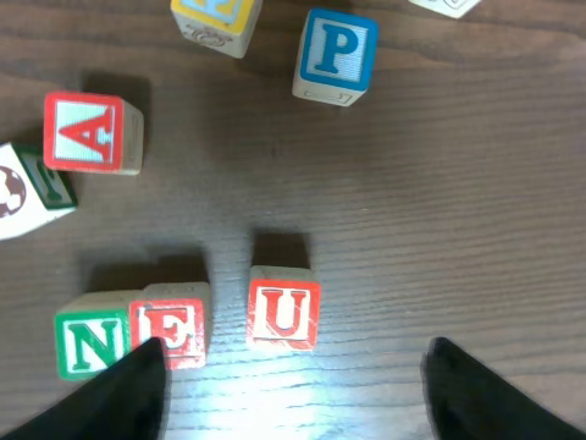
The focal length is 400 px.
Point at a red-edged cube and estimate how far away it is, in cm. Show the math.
Position in the image: (283, 303)
Endpoints: (247, 305), (319, 311)
Size in the image = √((319 − 247)² + (311 − 305)²) = 72 px
Physical size ≈ 3.1 cm
Distance from the camera = focal length × physical size / size in the image = 400 × 3.1 / 72 = 17.2 cm
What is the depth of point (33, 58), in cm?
17.9
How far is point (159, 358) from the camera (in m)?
0.093
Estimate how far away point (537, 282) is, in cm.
21.2
